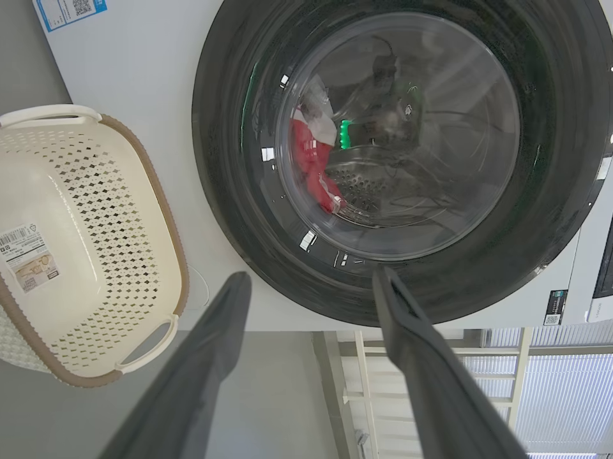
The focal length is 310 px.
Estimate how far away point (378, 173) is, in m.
0.46
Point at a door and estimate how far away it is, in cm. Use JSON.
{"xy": [232, 160], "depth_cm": 39.1}
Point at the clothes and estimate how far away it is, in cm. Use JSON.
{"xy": [308, 160], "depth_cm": 46.8}
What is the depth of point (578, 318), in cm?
43.9
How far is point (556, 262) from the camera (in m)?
0.41
